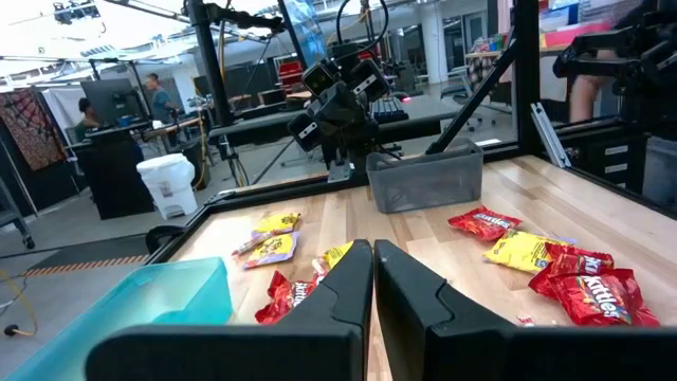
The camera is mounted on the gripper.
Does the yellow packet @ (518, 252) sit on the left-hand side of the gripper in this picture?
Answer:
no
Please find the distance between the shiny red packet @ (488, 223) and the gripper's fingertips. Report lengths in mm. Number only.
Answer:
415
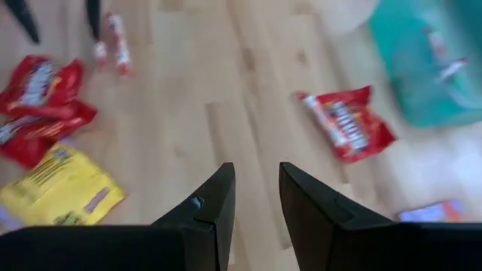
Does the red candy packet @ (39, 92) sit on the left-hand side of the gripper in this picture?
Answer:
yes
